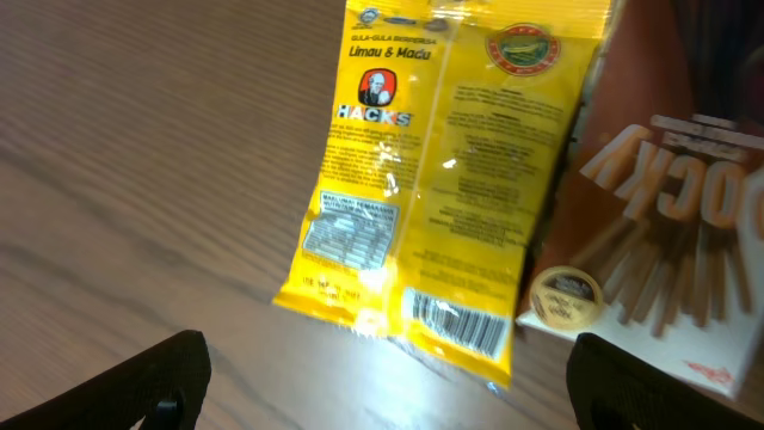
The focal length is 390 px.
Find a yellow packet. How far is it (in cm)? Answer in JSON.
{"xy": [462, 71], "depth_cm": 15.6}
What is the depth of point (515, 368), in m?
0.178
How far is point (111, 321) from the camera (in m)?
0.249
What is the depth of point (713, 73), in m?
0.127
